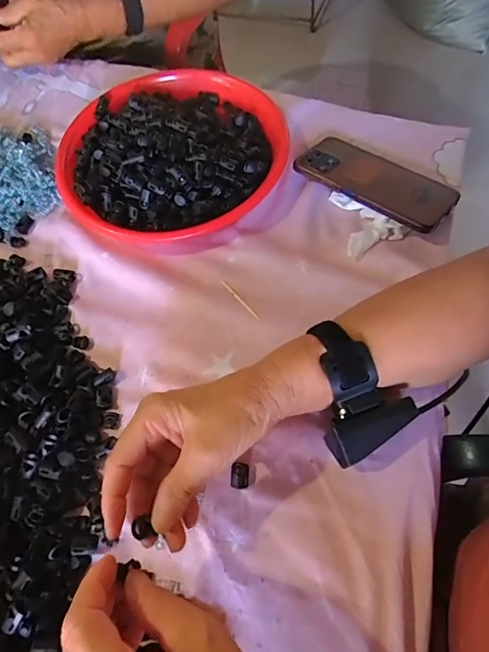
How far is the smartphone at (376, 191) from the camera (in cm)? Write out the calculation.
Opposite edges: (310, 147), (447, 215)
True size parallel to the image plane ≈ 16.2 cm
Size in the image = sqrt((447 - 310)^2 + (215 - 147)^2) = 153 px
Focal length ≈ 420 px
Depth = focal length * true size / size in the image = 420 * 16.2 / 153 = 44.5 cm
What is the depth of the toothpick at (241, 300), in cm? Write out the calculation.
Opposite edges: (222, 281), (258, 320)
True size parallel to the image plane ≈ 5.1 cm
Size in the image = sqrt((258 - 222)^2 + (320 - 281)^2) = 53 px
Depth = focal length * true size / size in the image = 420 * 5.1 / 53 = 40.4 cm
